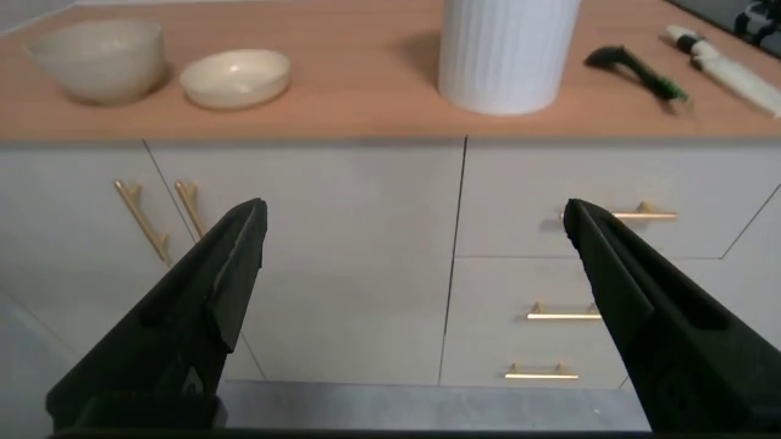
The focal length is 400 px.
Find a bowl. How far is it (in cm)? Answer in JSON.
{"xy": [234, 79], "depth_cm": 51.9}
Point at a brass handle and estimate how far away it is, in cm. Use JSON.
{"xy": [128, 193], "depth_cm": 51.5}
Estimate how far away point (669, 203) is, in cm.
50.3
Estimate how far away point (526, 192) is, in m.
0.497
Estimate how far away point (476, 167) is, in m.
0.472
